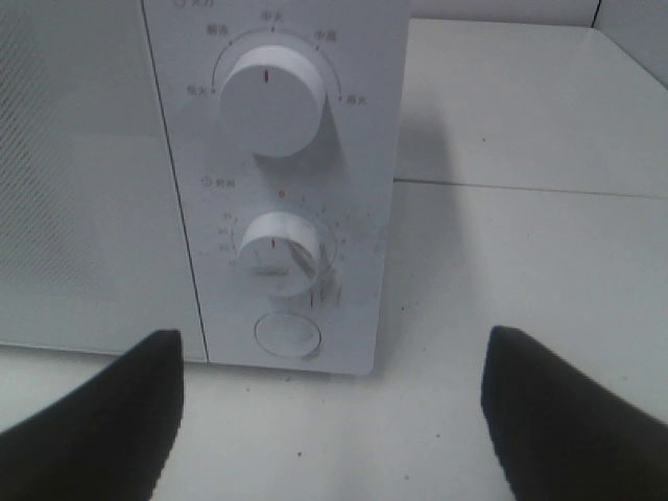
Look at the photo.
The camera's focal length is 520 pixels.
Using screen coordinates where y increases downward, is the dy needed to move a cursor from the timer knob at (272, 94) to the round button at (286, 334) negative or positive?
positive
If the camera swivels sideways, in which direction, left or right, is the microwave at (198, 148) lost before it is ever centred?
right
